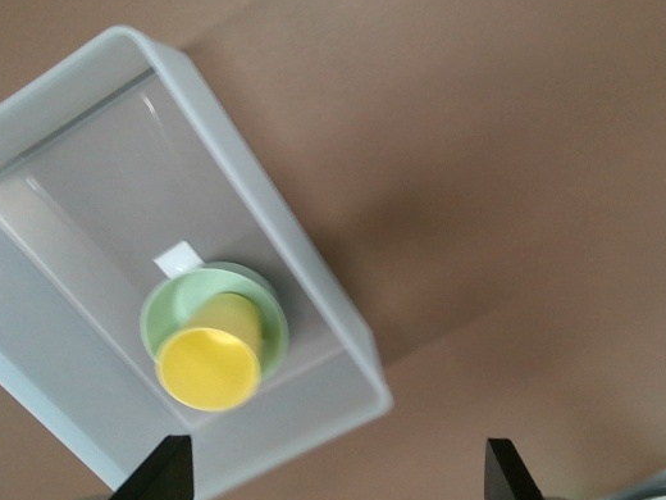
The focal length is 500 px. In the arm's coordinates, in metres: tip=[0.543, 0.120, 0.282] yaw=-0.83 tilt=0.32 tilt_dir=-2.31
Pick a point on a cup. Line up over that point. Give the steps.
Cup: at (211, 366)
Spot straight below the gripper: (348, 198)
Offset right in the image ≈ -0.111 m
Offset up in the image ≈ -0.105 m
Image right, in the arm's axes = (cos(yaw), sin(yaw)) = (cos(-0.83), sin(-0.83)) = (0.675, -0.738)
Image up, in the arm's axes = (-sin(yaw), cos(yaw)) = (0.738, 0.675)
Move = offset right * image right + offset up * image up = -0.111 * (0.675, -0.738) + (-0.105) * (0.738, 0.675) = (-0.152, 0.011) m
New position = tip + move = (0.543, 0.120) + (-0.152, 0.011) = (0.391, 0.131) m
Distance to move = sqrt((-0.152)^2 + 0.011^2) = 0.152 m
Lined up before moving (within 0.02 m)? 0.152 >= 0.02, so no
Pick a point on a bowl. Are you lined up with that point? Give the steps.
Bowl: at (167, 308)
Spot straight below the gripper: (348, 198)
Offset right in the image ≈ -0.169 m
Offset up in the image ≈ -0.092 m
Image right, in the arm's axes = (cos(yaw), sin(yaw)) = (cos(-0.83), sin(-0.83)) = (0.675, -0.738)
Image up, in the arm's axes = (-sin(yaw), cos(yaw)) = (0.738, 0.675)
Move = offset right * image right + offset up * image up = -0.169 * (0.675, -0.738) + (-0.092) * (0.738, 0.675) = (-0.182, 0.063) m
New position = tip + move = (0.543, 0.120) + (-0.182, 0.063) = (0.361, 0.183) m
Distance to move = sqrt((-0.182)^2 + 0.063^2) = 0.193 m
Lined up (within 0.02 m)? 0.193 >= 0.02, so no
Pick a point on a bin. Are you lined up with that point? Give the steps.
Bin: at (281, 244)
Spot straight below the gripper: (348, 198)
Offset right in the image ≈ -0.045 m
Offset up in the image ≈ -0.001 m
Image right, in the arm's axes = (cos(yaw), sin(yaw)) = (cos(-0.83), sin(-0.83)) = (0.675, -0.738)
Image up, in the arm's axes = (-sin(yaw), cos(yaw)) = (0.738, 0.675)
Move = offset right * image right + offset up * image up = -0.045 * (0.675, -0.738) + (-0.001) * (0.738, 0.675) = (-0.031, 0.033) m
New position = tip + move = (0.543, 0.120) + (-0.031, 0.033) = (0.512, 0.153) m
Distance to move = sqrt((-0.031)^2 + 0.033^2) = 0.045 m
Lined up (within 0.02 m)? 0.045 >= 0.02, so no
